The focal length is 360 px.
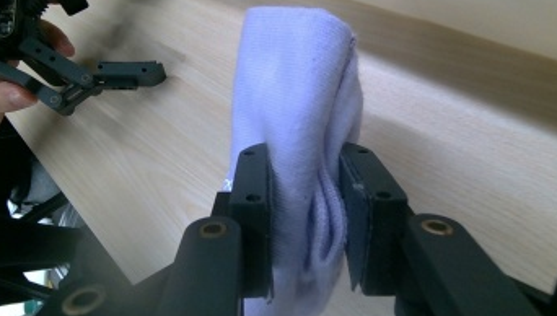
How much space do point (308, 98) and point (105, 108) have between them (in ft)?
0.787

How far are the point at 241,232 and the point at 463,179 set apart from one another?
108 mm

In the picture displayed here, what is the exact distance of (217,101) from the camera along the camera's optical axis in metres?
0.216

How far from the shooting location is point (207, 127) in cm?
21.9

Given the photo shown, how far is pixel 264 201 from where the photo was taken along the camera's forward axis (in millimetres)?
72

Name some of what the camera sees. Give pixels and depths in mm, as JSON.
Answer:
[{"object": "folded pale cloth", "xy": [297, 95], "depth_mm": 89}]

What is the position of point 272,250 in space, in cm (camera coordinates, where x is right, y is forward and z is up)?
(-0.2, 9.0, -2.3)

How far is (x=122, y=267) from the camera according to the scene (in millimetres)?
246

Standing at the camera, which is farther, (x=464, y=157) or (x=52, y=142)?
(x=52, y=142)

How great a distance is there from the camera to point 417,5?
142mm

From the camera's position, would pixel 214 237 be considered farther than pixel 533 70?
No

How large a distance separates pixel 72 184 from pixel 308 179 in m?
0.268

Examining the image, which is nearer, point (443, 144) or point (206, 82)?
point (443, 144)

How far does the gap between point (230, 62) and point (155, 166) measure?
8.8 cm

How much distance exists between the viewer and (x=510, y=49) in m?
0.138

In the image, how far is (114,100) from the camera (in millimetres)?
272

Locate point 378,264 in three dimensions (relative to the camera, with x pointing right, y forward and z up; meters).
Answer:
(0.021, 0.076, -0.023)

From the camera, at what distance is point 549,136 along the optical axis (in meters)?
0.129
